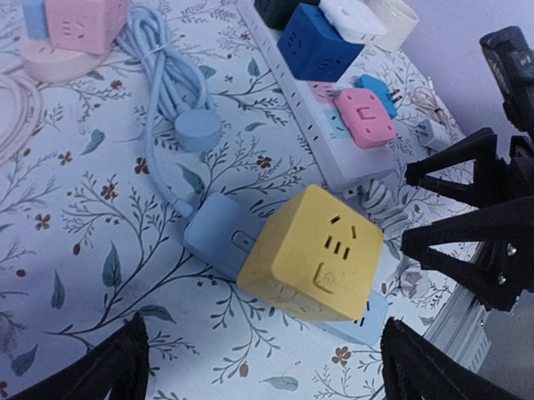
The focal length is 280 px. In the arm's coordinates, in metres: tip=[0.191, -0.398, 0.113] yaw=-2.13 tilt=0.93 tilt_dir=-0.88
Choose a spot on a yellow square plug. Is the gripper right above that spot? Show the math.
Yellow square plug: pixel (312, 262)
Going straight down, the gripper lands at: (207, 327)
Offset right in the picture ≈ 0.033 m
Offset up in the picture ≈ 0.035 m
Picture right, in the arm's axes = (cos(yaw), sin(yaw)) = (cos(-2.13), sin(-2.13)) = (-0.531, -0.848)
Picture up, in the arm's axes = (-sin(yaw), cos(yaw)) = (0.848, -0.531)
Move = offset right × picture right + offset up × picture up = 0.033 × (-0.531, -0.848) + 0.035 × (0.848, -0.531) = (0.012, -0.047) m
New position = tip + move = (0.191, -0.398) + (0.012, -0.047) = (0.203, -0.445) m
Distance to move = √(0.012² + (-0.047)²) = 0.049 m
Lined up (within 0.02 m)? 0.049 ≥ 0.02, so no
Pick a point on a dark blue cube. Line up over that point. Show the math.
Dark blue cube: pixel (315, 53)
Going straight down, the gripper lands at: (207, 327)
Offset right in the picture ≈ 0.066 m
Offset up in the picture ≈ 0.228 m
Picture right, in the arm's axes = (cos(yaw), sin(yaw)) = (cos(-2.13), sin(-2.13)) = (-0.531, -0.848)
Picture up, in the arm's axes = (-sin(yaw), cos(yaw)) = (0.848, -0.531)
Move = offset right × picture right + offset up × picture up = 0.066 × (-0.531, -0.848) + 0.228 × (0.848, -0.531) = (0.158, -0.177) m
New position = tip + move = (0.191, -0.398) + (0.158, -0.177) = (0.349, -0.575) m
Distance to move = √(0.158² + (-0.177)²) = 0.237 m
Lined up before the move (within 0.02 m)? 0.237 ≥ 0.02, so no
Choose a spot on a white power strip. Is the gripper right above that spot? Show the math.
White power strip: pixel (345, 164)
Going straight down, the gripper lands at: (207, 327)
Offset right in the picture ≈ 0.109 m
Offset up in the picture ≈ 0.137 m
Picture right, in the arm's axes = (cos(yaw), sin(yaw)) = (cos(-2.13), sin(-2.13)) = (-0.531, -0.848)
Picture up, in the arm's axes = (-sin(yaw), cos(yaw)) = (0.848, -0.531)
Move = offset right × picture right + offset up × picture up = 0.109 × (-0.531, -0.848) + 0.137 × (0.848, -0.531) = (0.058, -0.165) m
New position = tip + move = (0.191, -0.398) + (0.058, -0.165) = (0.249, -0.563) m
Distance to move = √(0.058² + (-0.165)²) = 0.175 m
Lined up (within 0.02 m)? 0.175 ≥ 0.02, so no
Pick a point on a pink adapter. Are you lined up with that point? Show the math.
Pink adapter: pixel (82, 25)
Going straight down, the gripper lands at: (207, 327)
Offset right in the picture ≈ -0.142 m
Offset up in the picture ≈ 0.207 m
Picture right, in the arm's axes = (cos(yaw), sin(yaw)) = (cos(-2.13), sin(-2.13)) = (-0.531, -0.848)
Picture up, in the arm's axes = (-sin(yaw), cos(yaw)) = (0.848, -0.531)
Move = offset right × picture right + offset up × picture up = -0.142 × (-0.531, -0.848) + 0.207 × (0.848, -0.531) = (0.251, 0.010) m
New position = tip + move = (0.191, -0.398) + (0.251, 0.010) = (0.442, -0.388) m
Distance to move = √(0.251² + 0.010²) = 0.251 m
Lined up (within 0.02 m)? 0.251 ≥ 0.02, so no
